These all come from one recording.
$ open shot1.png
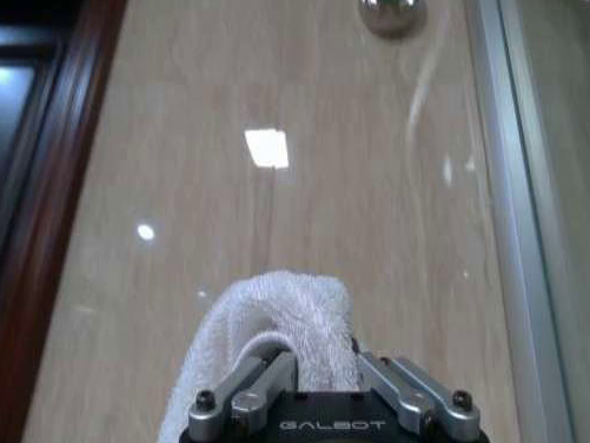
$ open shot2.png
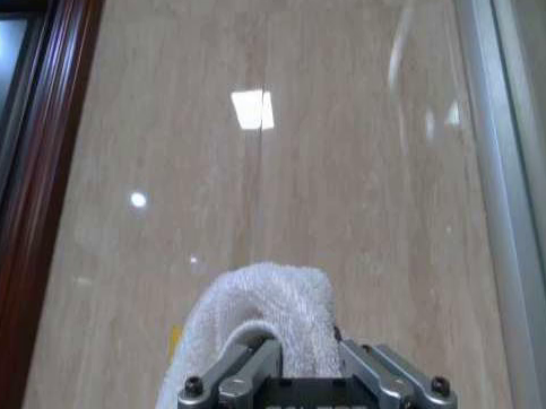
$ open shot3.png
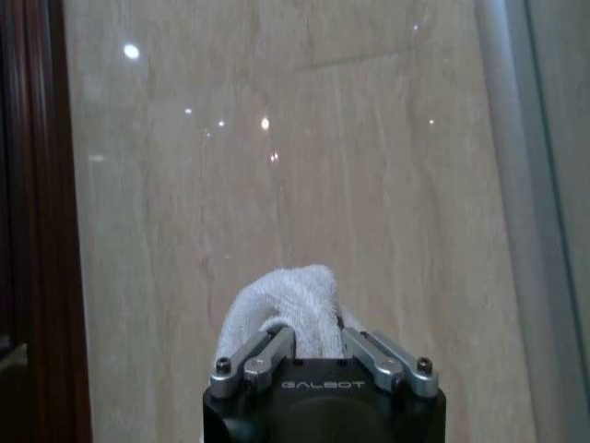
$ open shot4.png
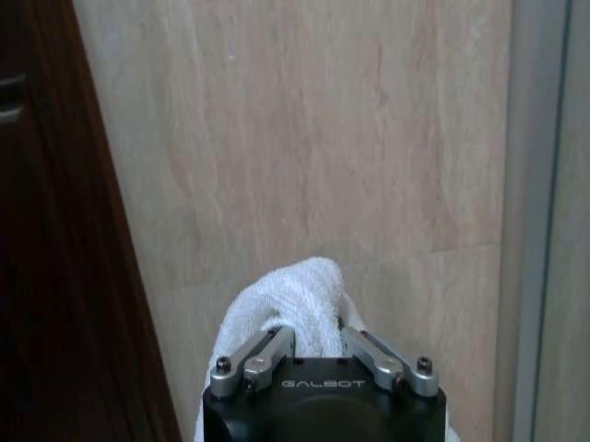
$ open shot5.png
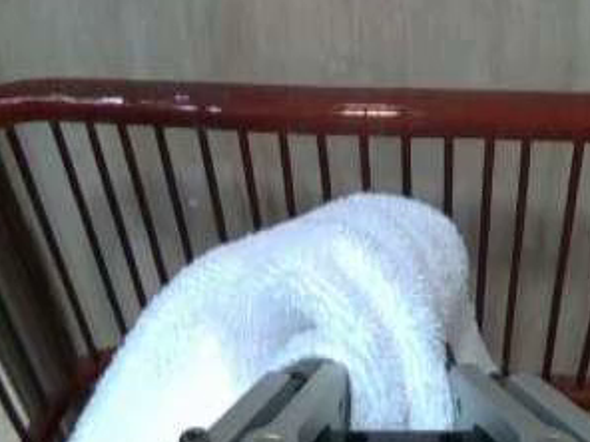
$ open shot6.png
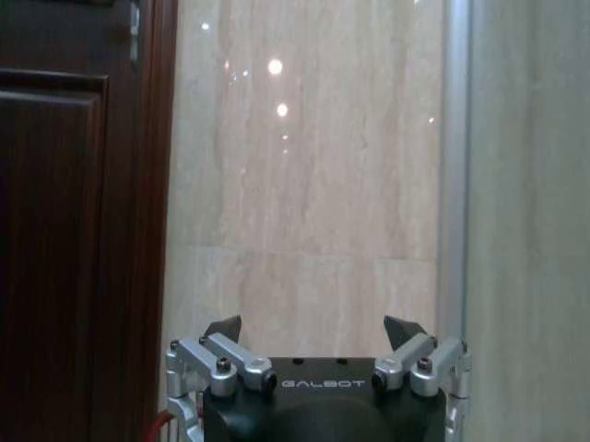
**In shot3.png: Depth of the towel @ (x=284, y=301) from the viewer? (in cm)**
approximately 18.1 centimeters

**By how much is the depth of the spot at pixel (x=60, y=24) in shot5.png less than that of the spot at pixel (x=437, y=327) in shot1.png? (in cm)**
5.5 centimeters

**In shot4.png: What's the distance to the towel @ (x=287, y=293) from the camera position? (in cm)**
approximately 18.3 centimeters

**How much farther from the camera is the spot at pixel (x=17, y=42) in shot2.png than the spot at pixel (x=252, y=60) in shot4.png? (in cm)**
34.2 centimeters

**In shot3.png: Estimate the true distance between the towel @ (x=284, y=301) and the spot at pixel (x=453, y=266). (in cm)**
approximately 23.0 centimeters

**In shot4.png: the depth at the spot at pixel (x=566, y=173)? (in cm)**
approximately 30.5 centimeters

